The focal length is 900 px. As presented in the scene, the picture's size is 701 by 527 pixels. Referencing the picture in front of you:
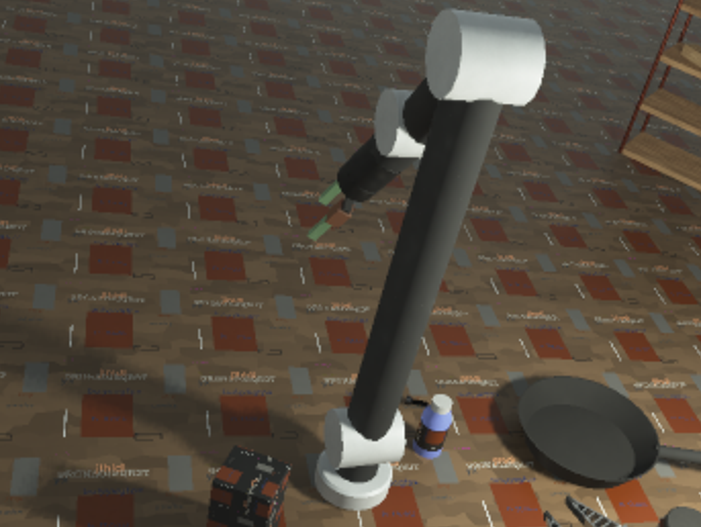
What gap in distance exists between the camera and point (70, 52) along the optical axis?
7.365 ft

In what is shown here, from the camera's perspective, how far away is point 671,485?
137.8 cm

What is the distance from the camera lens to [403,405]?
142.5 cm

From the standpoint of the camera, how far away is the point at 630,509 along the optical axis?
4.320 feet

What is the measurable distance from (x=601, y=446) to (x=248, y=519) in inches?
24.85

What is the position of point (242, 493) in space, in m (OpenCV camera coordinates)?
(-0.128, 0.273, 1.065)

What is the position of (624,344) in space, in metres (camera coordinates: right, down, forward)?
(0.526, 0.153, 1.684)

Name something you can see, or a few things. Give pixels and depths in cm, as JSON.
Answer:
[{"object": "pan", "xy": [599, 436], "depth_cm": 144.1}, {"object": "box", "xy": [246, 503], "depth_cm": 107.2}, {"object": "bottle", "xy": [434, 427], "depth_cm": 130.0}]

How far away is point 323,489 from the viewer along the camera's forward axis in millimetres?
1225

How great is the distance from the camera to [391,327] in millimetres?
1058

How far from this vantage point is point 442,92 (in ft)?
2.86

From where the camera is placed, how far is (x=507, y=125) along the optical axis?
2.43 m
